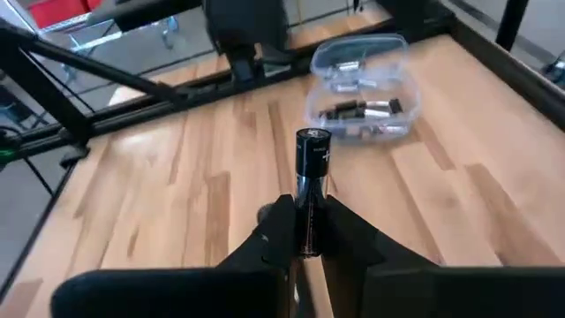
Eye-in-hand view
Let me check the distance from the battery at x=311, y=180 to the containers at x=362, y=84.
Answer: 40.3 centimeters
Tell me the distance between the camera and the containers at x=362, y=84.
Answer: 45.9 centimeters
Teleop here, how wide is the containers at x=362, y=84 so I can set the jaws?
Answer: 16.3 centimeters
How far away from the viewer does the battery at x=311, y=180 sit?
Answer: 9.6 centimeters
